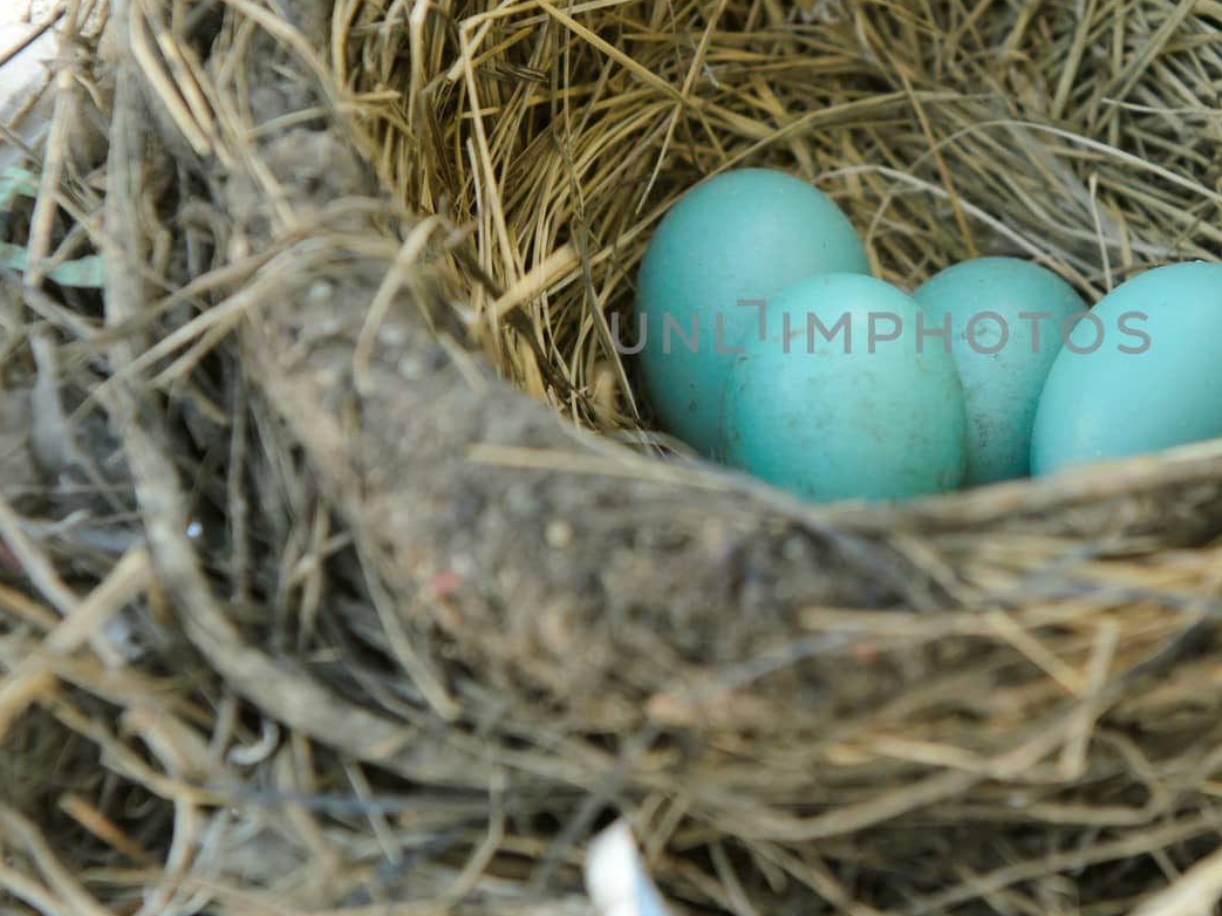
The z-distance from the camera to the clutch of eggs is 182mm.
